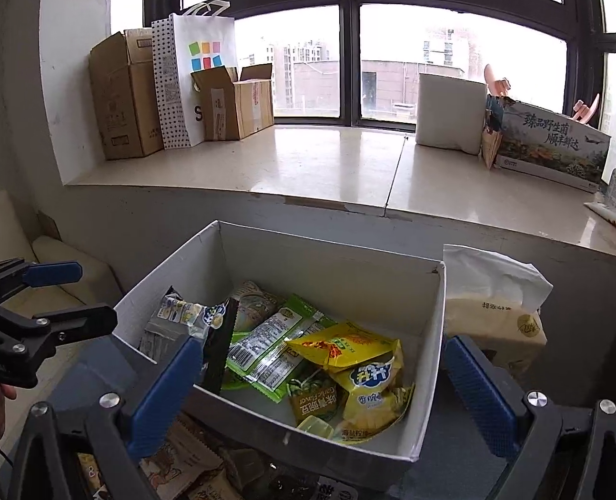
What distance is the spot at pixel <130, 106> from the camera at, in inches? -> 24.8
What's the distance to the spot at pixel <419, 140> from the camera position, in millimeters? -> 635
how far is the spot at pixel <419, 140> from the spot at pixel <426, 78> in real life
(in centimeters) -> 15.6
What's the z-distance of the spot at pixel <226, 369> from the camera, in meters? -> 0.268
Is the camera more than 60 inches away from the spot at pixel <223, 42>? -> no
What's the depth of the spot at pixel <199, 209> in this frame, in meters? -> 0.479
